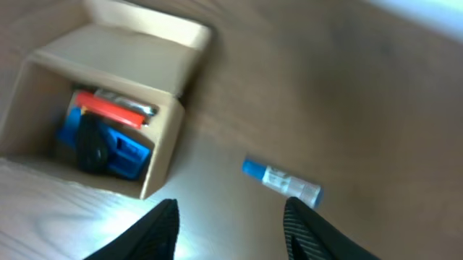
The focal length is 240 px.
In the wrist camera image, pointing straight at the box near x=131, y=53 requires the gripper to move up.
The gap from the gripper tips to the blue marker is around 12.5 inches.
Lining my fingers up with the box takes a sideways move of 5.8 inches left.
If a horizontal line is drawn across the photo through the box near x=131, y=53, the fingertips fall below it.
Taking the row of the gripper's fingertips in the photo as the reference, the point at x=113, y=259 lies below it.
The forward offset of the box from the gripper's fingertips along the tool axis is 11.4 inches.
